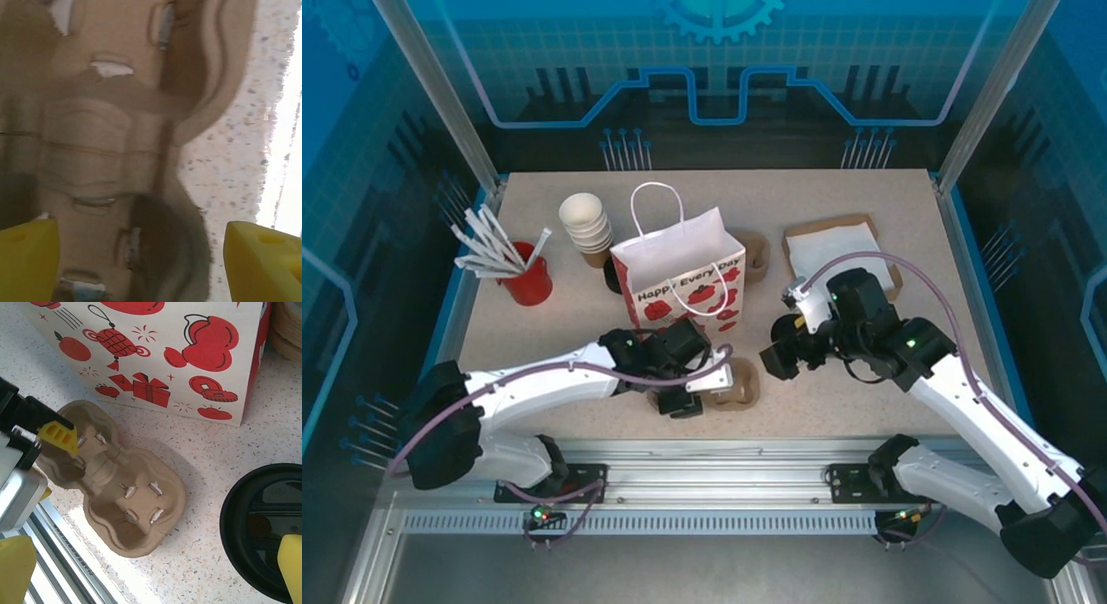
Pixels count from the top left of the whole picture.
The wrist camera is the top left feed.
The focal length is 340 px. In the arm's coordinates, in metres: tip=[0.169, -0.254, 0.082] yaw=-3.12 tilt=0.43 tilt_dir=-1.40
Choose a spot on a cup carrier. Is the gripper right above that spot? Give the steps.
Cup carrier: at (110, 80)
Spot straight below the gripper: (147, 199)
Gap right in the image ≈ -0.018 m
Gap up in the image ≈ 0.046 m
Image right, in the arm's axes = (cos(yaw), sin(yaw)) = (cos(-3.12), sin(-3.12)) = (-1.000, -0.022)
Image up, in the arm's axes = (-sin(yaw), cos(yaw)) = (0.022, -1.000)
Move = gap right * image right + gap up * image up = -0.018 * (-1.000, -0.022) + 0.046 * (0.022, -1.000) = (0.019, -0.046) m
Goal = tip + move = (0.169, -0.254) + (0.019, -0.046) = (0.188, -0.300) m
Distance to move = sqrt(0.019^2 + (-0.046)^2) = 0.050 m
Lined up (within 0.02 m)? 0.050 >= 0.02, so no
